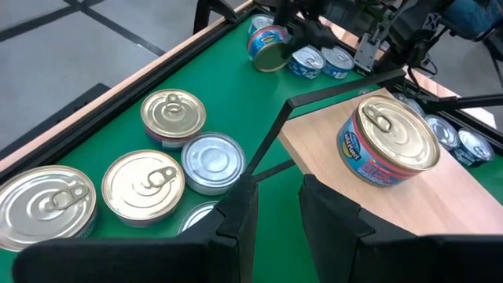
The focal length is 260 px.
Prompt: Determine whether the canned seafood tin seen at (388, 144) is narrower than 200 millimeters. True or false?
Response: true

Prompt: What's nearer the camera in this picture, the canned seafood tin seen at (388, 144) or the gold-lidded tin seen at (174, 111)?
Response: The canned seafood tin is nearer the lens.

